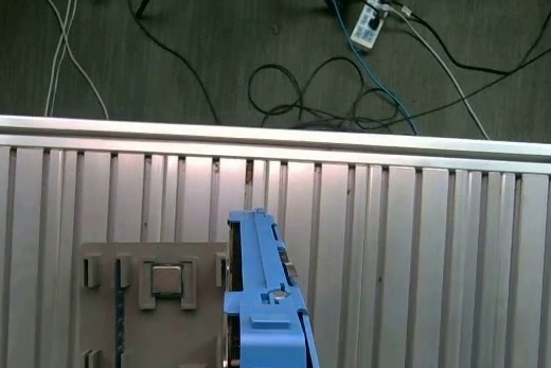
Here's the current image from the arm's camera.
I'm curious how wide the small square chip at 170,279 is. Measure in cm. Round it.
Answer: Around 3 cm
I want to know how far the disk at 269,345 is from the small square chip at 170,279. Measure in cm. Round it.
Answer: Around 38 cm
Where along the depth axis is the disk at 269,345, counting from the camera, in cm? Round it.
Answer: Around 11 cm
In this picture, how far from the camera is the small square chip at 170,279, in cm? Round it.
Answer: Around 47 cm
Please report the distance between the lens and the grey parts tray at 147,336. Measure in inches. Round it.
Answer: Around 19 in
